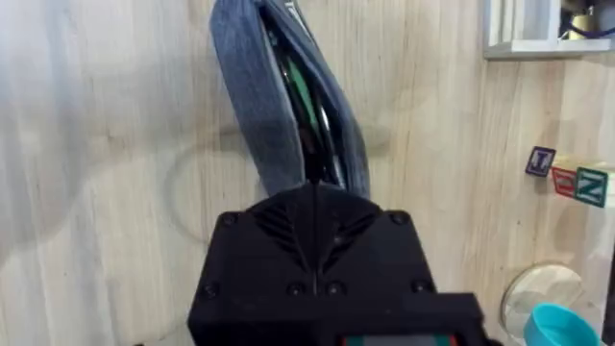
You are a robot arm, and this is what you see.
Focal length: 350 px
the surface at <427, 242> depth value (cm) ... 36.7
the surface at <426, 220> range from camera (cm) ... 36.2
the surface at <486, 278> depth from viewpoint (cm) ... 38.4
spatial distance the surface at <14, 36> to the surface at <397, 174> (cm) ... 35.2
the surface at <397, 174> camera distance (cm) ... 34.9
